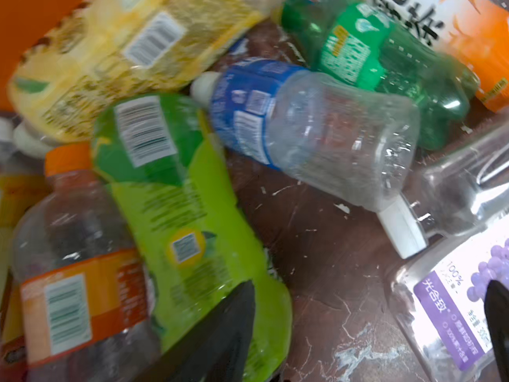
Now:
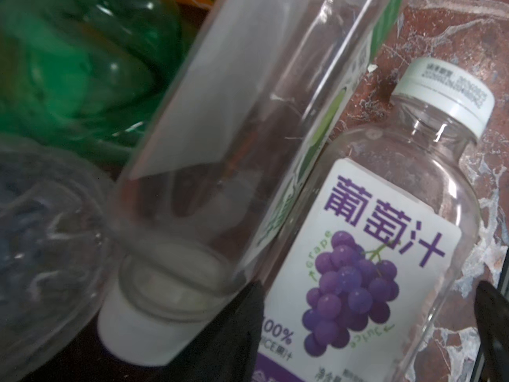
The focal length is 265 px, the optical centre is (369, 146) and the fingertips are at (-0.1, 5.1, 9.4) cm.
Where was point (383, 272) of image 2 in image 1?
out of view
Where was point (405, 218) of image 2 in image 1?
out of view
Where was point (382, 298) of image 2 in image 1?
out of view
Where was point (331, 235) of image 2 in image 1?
[506, 238]
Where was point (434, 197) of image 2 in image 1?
out of view
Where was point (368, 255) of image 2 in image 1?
out of view
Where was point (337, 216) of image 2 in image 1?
out of view
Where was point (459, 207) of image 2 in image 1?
out of view
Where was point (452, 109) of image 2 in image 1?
out of view
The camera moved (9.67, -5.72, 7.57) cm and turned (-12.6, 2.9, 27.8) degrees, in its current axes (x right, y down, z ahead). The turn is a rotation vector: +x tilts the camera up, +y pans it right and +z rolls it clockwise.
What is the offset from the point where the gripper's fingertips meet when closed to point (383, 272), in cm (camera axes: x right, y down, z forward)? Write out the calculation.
Same point in image 1: out of view, so can't triangulate
Depth by eye: about 9.4 cm
Right of the camera: about 0.5 cm
Down from the camera: about 4.2 cm
From the fingertips = (right, down, depth) - fingertips = (0.5, 4.2, 9.4) - (-0.1, 5.1, 9.4) = (0.6, -0.9, 0.0) cm
Would closing now pinch that exact spot? yes
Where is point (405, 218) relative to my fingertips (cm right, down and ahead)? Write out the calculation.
Same point in image 1: out of view, so can't triangulate
Depth by eye: about 9.4 cm
Right of the camera: about 1.3 cm
Down from the camera: about 2.4 cm
From the fingertips = (right, down, depth) - fingertips = (1.3, 2.4, 9.4) - (-0.1, 5.1, 9.4) = (1.4, -2.7, 0.0) cm
Would closing now pinch that exact spot? no
